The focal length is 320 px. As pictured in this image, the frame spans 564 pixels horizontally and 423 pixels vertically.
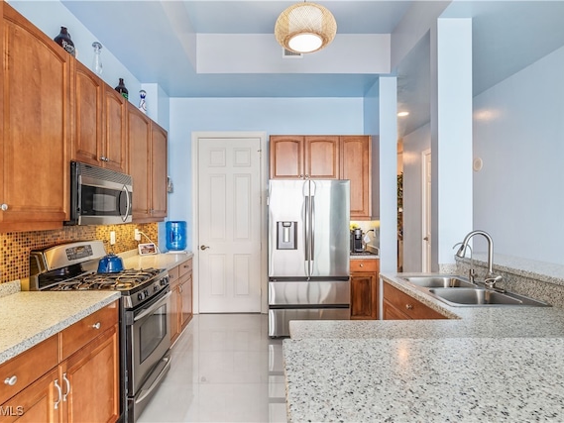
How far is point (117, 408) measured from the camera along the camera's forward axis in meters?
1.84

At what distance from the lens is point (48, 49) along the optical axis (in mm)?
1676

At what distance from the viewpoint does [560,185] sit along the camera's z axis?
10.2 ft

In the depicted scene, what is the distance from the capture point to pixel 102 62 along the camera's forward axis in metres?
2.80

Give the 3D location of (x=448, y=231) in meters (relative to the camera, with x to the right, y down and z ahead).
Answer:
(1.19, 0.14, 2.36)

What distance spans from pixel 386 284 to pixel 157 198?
7.74 ft

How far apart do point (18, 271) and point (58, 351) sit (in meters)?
0.79

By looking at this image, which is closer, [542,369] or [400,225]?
[542,369]

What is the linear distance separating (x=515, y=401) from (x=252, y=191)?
3610 millimetres

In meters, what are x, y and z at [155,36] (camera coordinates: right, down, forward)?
(-1.06, -1.46, 2.66)

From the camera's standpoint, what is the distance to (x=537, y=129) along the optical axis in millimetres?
3336

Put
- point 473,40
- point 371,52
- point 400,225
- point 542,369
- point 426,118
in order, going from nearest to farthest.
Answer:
point 542,369
point 473,40
point 371,52
point 426,118
point 400,225

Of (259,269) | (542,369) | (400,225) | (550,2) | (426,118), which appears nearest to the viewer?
(542,369)

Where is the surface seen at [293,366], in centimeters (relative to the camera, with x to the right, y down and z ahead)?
(3, 37, 78)

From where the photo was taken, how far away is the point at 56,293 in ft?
5.85

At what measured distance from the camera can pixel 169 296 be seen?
2574 mm

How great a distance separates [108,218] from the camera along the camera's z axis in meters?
2.20

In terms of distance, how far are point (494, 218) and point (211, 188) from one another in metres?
3.46

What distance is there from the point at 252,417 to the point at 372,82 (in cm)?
344

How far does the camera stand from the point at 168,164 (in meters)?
3.86

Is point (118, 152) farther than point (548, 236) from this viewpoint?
No

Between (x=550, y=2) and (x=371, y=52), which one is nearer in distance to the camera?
(x=550, y=2)

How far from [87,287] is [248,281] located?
2.35 m
